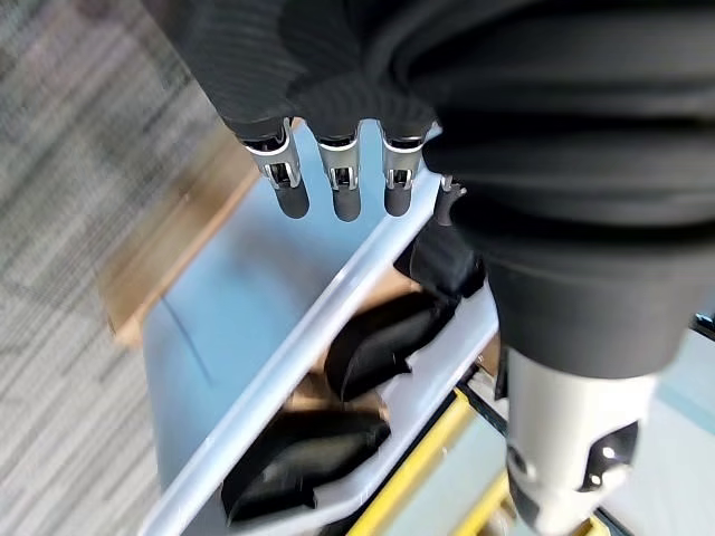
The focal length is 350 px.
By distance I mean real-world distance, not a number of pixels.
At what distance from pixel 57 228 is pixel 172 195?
0.16m

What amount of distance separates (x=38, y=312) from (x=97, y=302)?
0.247 ft

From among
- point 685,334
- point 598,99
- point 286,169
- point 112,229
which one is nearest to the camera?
point 598,99

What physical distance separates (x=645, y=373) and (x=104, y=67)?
2.085 feet

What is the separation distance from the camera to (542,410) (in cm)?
8.1

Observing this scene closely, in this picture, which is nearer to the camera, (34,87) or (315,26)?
(315,26)

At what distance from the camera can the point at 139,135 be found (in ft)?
1.68

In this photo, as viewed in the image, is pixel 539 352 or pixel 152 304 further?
pixel 152 304

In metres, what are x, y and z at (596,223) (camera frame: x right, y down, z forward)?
(0.035, -0.010, 0.054)

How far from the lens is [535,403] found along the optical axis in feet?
0.27

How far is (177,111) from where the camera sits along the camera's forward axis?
20.71 inches

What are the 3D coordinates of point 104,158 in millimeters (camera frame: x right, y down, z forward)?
(-373, -186, 501)

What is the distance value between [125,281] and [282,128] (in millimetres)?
529

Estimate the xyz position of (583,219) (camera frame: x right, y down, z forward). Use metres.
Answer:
(0.034, -0.011, 0.054)

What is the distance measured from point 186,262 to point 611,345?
0.49 meters

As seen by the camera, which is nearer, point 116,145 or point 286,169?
point 286,169

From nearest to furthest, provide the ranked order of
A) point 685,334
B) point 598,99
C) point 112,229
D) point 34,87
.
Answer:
point 598,99
point 685,334
point 34,87
point 112,229

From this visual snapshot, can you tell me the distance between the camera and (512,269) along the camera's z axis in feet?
0.21

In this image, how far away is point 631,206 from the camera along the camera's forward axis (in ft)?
0.16

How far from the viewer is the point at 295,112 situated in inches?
3.48

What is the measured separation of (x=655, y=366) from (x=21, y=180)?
2.171 ft

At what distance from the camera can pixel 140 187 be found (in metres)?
0.54

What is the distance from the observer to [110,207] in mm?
532
